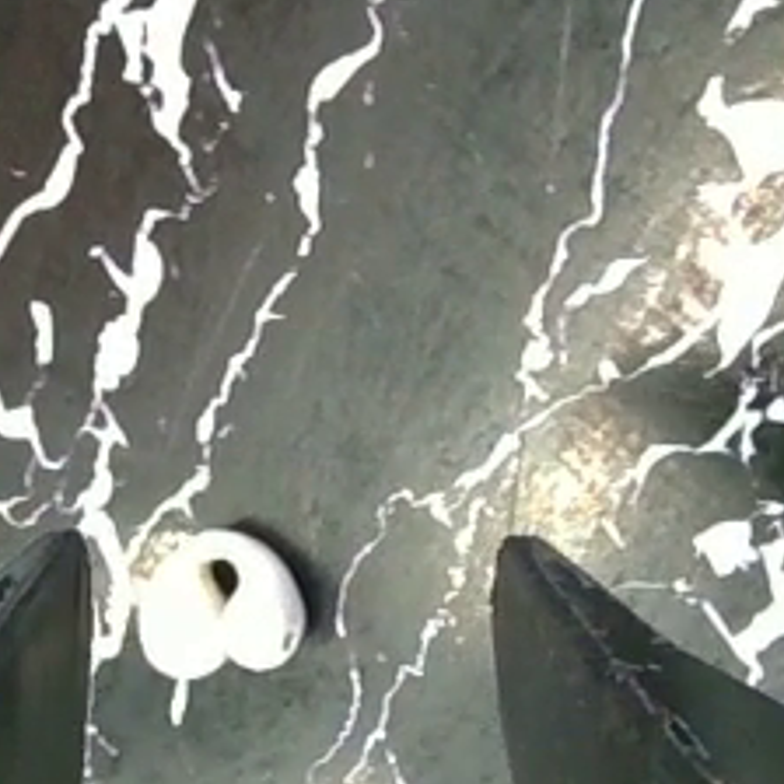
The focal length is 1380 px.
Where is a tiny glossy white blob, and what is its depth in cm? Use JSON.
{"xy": [225, 600], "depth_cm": 22.4}
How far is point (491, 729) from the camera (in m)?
0.20
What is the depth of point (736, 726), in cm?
8.8
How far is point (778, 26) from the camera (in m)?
0.15
